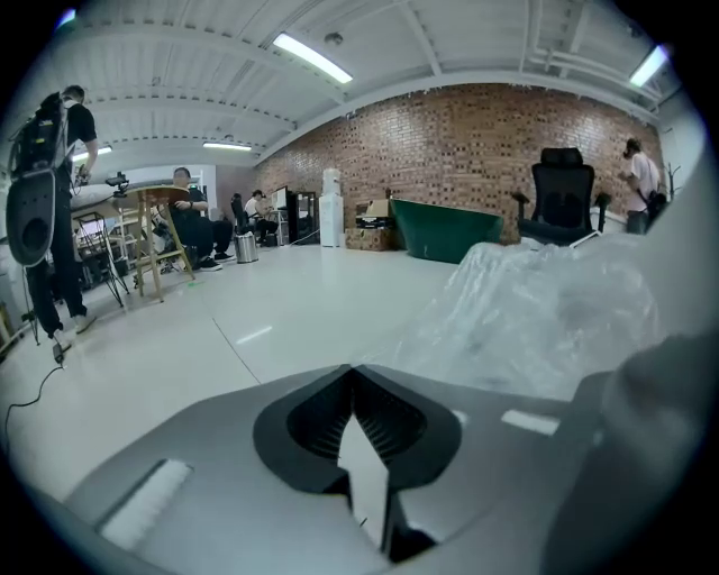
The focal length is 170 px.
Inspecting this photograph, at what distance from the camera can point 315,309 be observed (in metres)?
0.711

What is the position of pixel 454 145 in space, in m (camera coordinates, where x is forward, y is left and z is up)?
(1.623, -1.276, 1.800)

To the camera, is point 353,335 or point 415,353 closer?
point 415,353

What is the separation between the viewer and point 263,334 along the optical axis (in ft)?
1.739

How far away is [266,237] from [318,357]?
3392 millimetres

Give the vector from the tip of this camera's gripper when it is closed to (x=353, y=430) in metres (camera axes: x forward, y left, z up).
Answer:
(0.144, 0.011, -0.212)

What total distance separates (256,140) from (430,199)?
4.826m

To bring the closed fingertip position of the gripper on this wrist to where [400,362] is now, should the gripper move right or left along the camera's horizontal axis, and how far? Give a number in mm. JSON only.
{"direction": "right", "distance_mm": 112}

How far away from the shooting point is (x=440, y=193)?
192.9 cm

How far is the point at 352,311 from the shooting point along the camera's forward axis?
2.260ft

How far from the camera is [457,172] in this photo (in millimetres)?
1724

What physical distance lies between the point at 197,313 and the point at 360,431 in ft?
2.833

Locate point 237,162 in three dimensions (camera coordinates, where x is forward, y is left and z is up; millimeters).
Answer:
(3834, 3527, 3719)

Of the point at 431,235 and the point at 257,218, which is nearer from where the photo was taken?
the point at 431,235

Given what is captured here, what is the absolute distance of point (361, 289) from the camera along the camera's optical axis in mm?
927

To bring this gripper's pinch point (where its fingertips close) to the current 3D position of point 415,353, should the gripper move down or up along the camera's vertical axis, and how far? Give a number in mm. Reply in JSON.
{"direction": "down", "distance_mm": 137}

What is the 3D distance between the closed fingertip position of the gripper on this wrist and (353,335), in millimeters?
441

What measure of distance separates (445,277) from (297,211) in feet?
9.551

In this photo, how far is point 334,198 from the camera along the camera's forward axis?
2489 mm

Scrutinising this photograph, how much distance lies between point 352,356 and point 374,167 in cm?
277.5

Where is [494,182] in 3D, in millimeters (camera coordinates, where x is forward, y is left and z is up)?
(1512, -1684, 1242)

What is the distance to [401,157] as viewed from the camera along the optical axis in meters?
2.053

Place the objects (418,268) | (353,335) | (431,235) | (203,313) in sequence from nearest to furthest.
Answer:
(353,335)
(203,313)
(418,268)
(431,235)

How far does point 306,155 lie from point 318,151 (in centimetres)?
37.5

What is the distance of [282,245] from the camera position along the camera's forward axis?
3.320 m

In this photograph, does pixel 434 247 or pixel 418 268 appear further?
pixel 434 247

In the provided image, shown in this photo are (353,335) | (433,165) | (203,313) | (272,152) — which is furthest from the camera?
(272,152)
